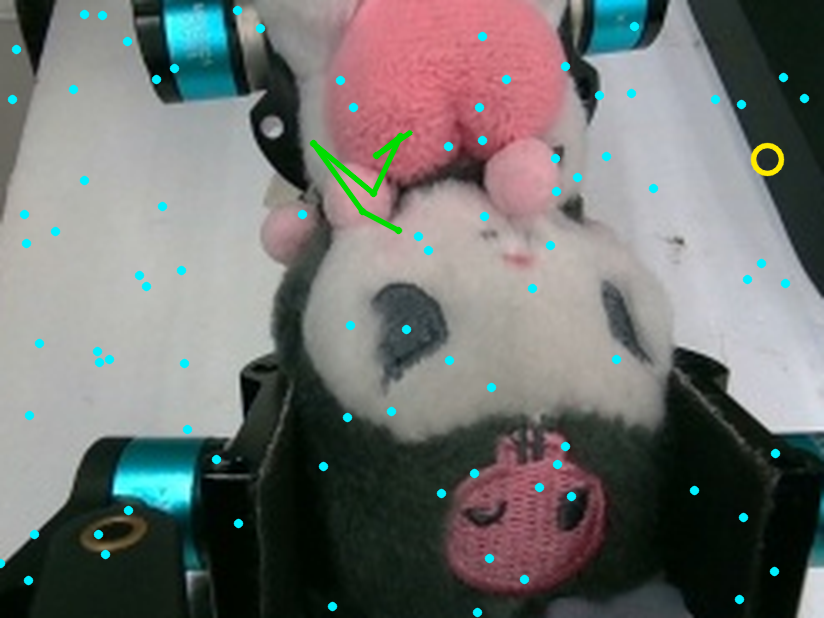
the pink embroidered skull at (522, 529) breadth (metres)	0.015
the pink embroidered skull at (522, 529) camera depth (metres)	0.065
